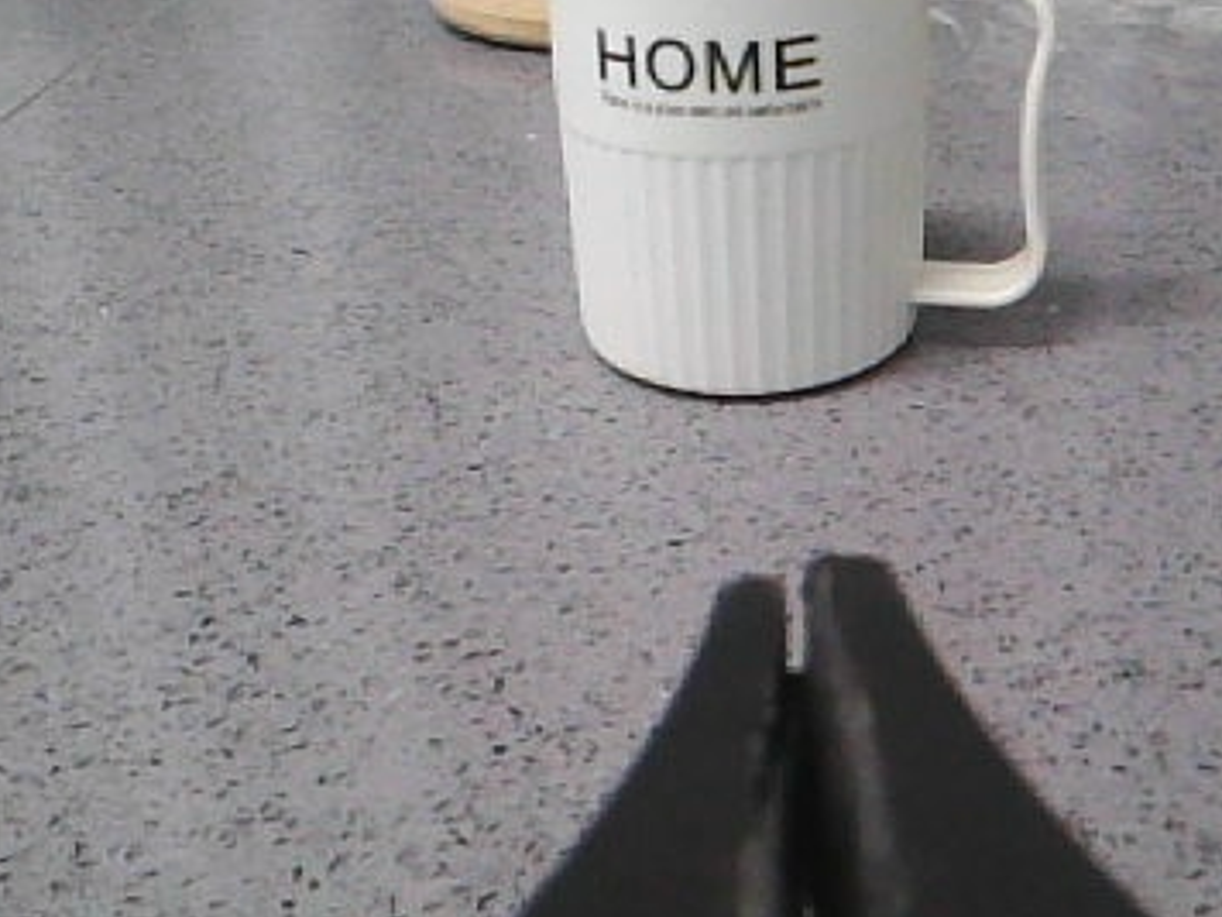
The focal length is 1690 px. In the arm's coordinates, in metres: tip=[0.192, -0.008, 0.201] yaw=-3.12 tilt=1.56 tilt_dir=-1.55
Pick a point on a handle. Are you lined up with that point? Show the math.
Handle: at (986, 286)
Spot straight below the gripper: below the picture
Gap right in the picture ≈ 0.038 m
Gap up in the picture ≈ 0.244 m
Picture right, in the arm's axes = (cos(yaw), sin(yaw)) = (cos(-3.12), sin(-3.12)) = (-1.000, -0.022)
Picture up, in the arm's axes = (-sin(yaw), cos(yaw)) = (0.022, -1.000)
Move = gap right × picture right + gap up × picture up = 0.038 × (-1.000, -0.022) + 0.244 × (0.022, -1.000) = (-0.033, -0.245) m
Goal = tip + move = (0.192, -0.008) + (-0.033, -0.245) = (0.159, -0.253) m
Distance to move = √((-0.033)² + (-0.245)²) = 0.247 m
Lined up (within 0.02 m)? 0.247 ≥ 0.02, so no
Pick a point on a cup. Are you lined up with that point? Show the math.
Cup: at (736, 12)
Spot straight below the gripper: below the picture
Gap right in the picture ≈ -0.012 m
Gap up in the picture ≈ 0.215 m
Picture right, in the arm's axes = (cos(yaw), sin(yaw)) = (cos(-3.12), sin(-3.12)) = (-1.000, -0.022)
Picture up, in the arm's axes = (-sin(yaw), cos(yaw)) = (0.022, -1.000)
Move = gap right × picture right + gap up × picture up = -0.012 × (-1.000, -0.022) + 0.215 × (0.022, -1.000) = (0.017, -0.215) m
Goal = tip + move = (0.192, -0.008) + (0.017, -0.215) = (0.209, -0.223) m
Distance to move = √(0.017² + (-0.215)²) = 0.216 m
Lined up (within 0.02 m)? 0.216 ≥ 0.02, so no
